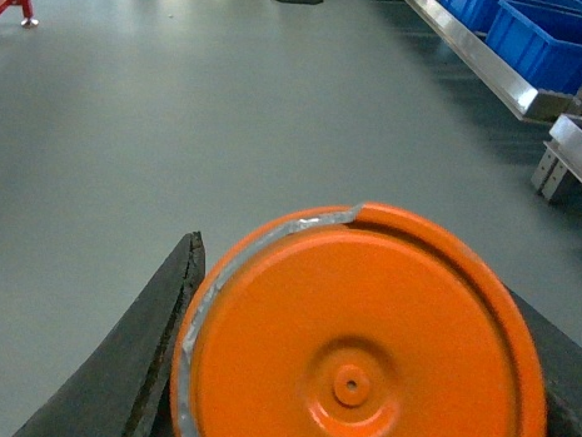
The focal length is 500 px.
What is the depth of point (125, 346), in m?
0.069
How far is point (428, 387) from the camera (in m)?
0.063
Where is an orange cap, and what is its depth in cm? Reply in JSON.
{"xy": [356, 349], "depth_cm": 6.4}
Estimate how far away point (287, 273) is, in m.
0.064
